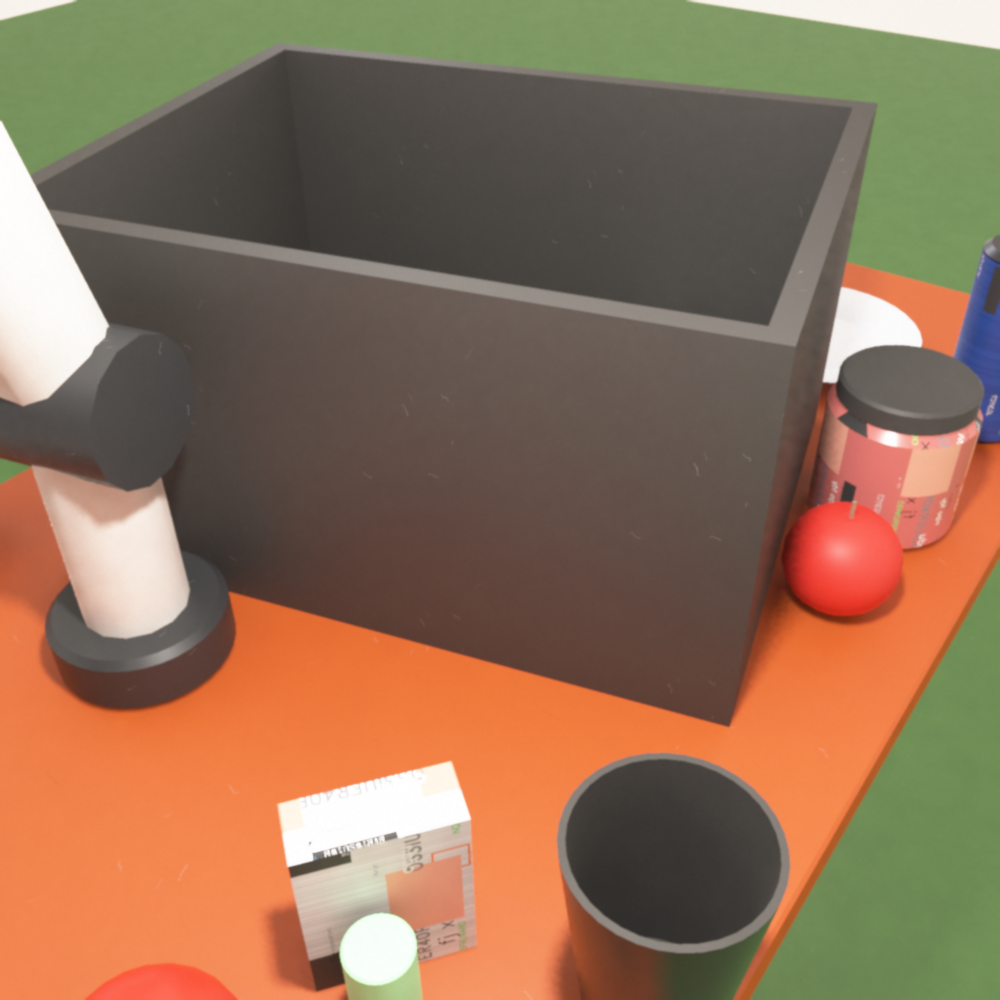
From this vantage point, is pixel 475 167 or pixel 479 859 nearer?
pixel 479 859

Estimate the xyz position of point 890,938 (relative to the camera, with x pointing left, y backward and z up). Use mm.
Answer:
(-488, -1365, -548)

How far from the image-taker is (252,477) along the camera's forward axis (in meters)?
0.572

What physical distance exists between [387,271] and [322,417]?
8.9 cm

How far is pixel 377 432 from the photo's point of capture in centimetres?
52.1

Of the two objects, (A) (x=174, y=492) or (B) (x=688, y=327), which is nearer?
(B) (x=688, y=327)

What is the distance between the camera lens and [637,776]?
1.342ft

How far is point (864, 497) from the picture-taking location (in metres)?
0.637

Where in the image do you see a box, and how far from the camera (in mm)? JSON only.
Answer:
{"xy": [382, 864], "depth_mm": 407}

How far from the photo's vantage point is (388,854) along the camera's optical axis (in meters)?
0.405

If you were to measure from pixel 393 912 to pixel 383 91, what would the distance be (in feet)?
1.748

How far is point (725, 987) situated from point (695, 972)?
28 millimetres

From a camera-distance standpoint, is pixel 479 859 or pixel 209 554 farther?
pixel 209 554

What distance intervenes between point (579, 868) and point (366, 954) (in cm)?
8.4

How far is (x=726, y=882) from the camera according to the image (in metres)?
0.418

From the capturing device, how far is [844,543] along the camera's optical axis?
0.579 meters

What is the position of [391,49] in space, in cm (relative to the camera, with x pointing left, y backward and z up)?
(44.3, -445.5, 183.8)

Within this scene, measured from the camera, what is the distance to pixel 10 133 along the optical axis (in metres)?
3.729
